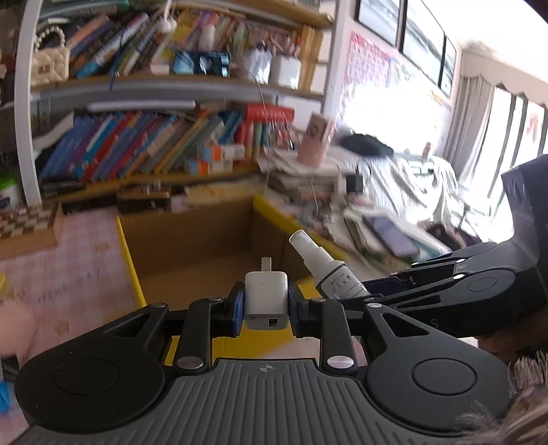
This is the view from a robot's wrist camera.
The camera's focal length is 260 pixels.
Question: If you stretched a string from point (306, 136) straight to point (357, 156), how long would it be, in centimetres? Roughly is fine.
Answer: Around 66 cm.

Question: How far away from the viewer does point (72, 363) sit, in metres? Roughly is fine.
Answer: Around 0.05 m.

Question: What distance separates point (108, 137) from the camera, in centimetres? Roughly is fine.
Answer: Around 57 cm.

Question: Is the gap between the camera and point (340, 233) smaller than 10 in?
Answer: No.

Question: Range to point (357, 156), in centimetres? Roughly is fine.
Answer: Around 129 cm.

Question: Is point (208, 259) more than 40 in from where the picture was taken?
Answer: No.

